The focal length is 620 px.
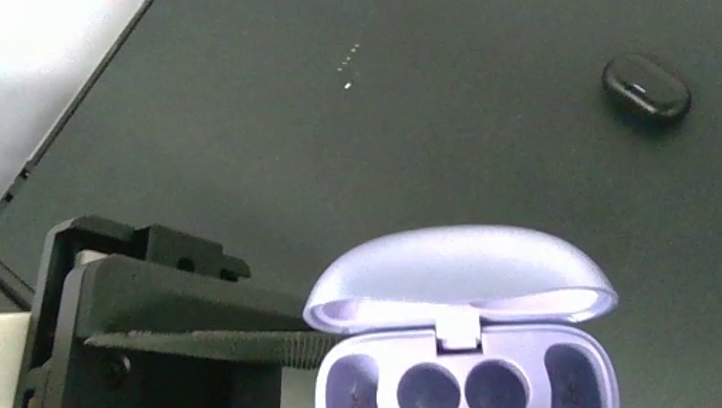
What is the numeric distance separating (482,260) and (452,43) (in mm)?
433

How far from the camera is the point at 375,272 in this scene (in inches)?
5.02

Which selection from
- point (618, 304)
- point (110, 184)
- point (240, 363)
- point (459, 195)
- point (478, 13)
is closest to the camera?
point (240, 363)

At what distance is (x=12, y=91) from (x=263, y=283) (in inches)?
14.83

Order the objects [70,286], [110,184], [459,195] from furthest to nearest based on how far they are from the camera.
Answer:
1. [110,184]
2. [459,195]
3. [70,286]

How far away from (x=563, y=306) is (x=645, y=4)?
43.5 cm

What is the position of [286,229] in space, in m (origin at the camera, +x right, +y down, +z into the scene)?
(-0.062, 0.021, 0.520)

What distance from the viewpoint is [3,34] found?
0.623 meters

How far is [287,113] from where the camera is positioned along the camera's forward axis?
22.03 inches

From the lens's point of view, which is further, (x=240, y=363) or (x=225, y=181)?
(x=225, y=181)

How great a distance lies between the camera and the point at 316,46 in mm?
575

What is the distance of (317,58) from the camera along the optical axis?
1.867ft

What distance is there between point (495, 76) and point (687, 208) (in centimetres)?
17.9

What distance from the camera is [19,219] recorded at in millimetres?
629

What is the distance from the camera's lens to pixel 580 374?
13.0 cm

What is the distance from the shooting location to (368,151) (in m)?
0.518

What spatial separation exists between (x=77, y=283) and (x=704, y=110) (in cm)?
43.6

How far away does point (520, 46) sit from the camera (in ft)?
1.649

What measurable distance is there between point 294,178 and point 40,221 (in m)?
0.277

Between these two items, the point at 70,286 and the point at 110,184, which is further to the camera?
the point at 110,184

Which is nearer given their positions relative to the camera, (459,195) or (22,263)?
(459,195)

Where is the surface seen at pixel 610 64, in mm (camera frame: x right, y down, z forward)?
(189, -105, 454)

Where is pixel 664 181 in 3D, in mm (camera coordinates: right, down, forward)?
(216, -16, 428)
